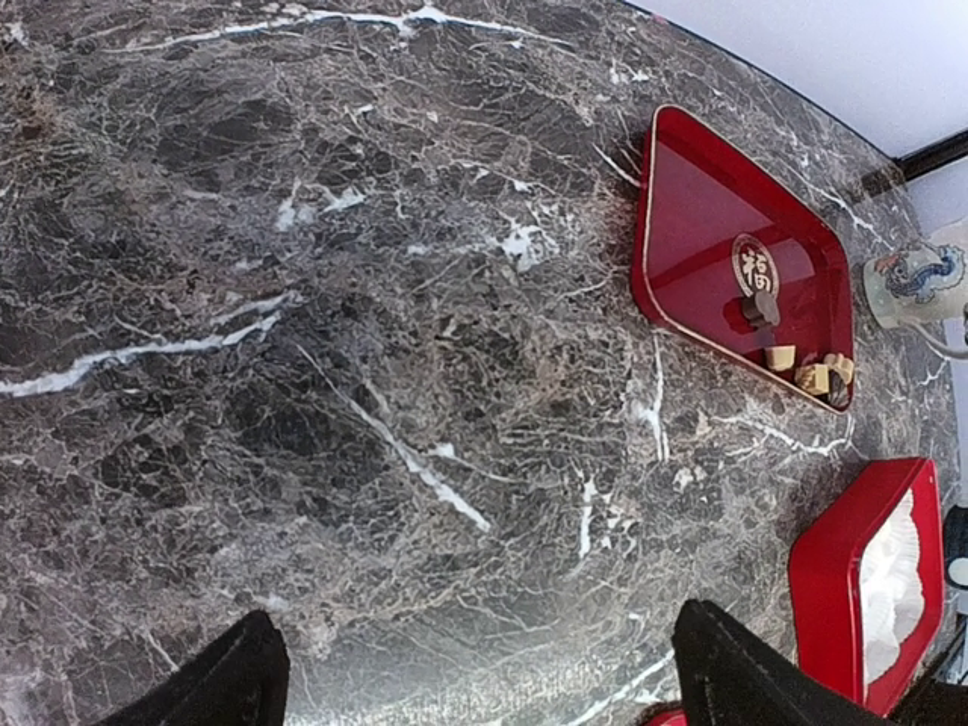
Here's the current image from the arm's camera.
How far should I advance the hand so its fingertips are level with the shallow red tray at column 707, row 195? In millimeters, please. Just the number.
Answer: 286
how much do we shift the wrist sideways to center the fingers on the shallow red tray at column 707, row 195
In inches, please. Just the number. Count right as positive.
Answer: +6.4
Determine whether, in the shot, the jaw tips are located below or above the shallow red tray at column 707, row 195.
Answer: below
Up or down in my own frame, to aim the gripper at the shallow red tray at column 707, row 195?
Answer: up
